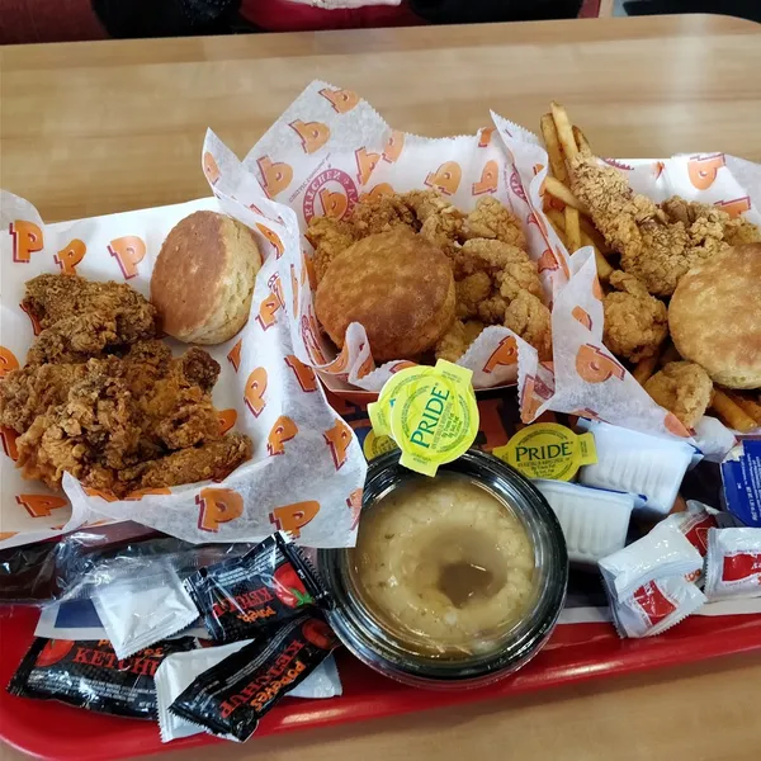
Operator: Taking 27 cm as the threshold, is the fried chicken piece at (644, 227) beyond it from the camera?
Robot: Yes
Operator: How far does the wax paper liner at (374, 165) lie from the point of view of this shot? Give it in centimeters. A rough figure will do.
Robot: It's about 68 cm away.
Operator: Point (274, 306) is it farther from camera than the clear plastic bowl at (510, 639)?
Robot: Yes
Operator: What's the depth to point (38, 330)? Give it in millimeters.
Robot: 629 mm from the camera.
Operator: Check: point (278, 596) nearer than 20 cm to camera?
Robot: No
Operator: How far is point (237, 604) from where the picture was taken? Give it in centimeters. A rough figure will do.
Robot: Approximately 54 cm.
